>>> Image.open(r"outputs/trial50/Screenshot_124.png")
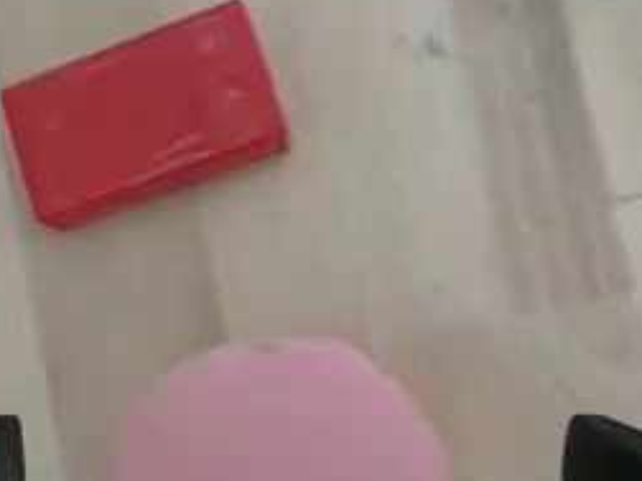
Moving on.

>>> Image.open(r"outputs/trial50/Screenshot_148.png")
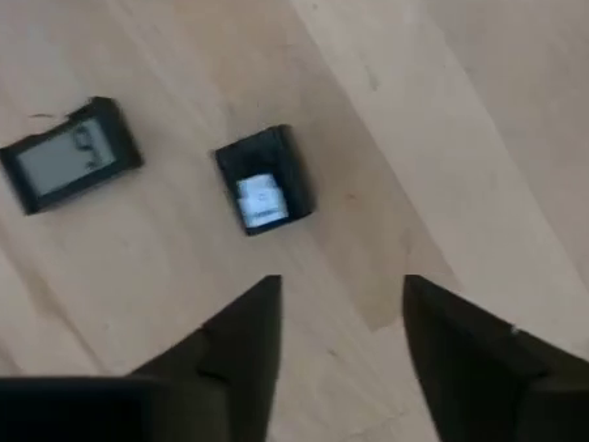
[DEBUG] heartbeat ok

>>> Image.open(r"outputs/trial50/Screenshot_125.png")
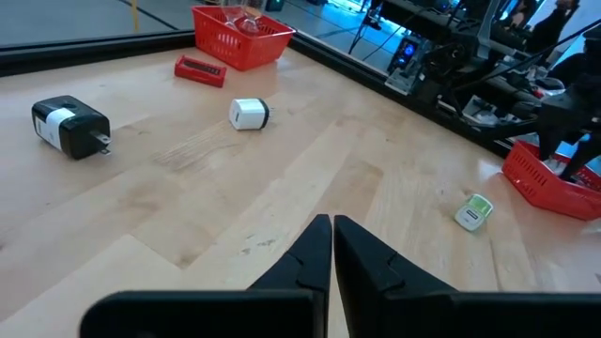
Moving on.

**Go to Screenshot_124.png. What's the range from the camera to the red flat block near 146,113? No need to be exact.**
about 19 centimeters

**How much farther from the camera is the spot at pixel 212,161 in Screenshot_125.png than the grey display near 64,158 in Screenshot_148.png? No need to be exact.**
8 centimeters

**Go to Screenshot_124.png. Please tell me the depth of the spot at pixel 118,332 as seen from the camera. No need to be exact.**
about 20 centimeters

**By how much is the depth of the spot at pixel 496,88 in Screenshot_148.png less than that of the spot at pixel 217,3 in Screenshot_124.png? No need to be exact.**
3 centimeters

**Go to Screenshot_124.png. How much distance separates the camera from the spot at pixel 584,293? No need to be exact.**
about 20 centimeters

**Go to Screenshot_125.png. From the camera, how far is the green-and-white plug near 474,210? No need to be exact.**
about 33 centimeters

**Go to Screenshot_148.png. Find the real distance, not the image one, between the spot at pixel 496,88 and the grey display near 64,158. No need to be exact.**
about 20 centimeters

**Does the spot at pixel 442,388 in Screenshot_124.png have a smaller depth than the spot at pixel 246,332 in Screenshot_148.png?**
no

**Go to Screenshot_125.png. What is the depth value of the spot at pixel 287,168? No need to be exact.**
about 32 centimeters

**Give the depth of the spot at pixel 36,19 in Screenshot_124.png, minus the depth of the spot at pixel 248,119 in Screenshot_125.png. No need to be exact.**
-12 centimeters

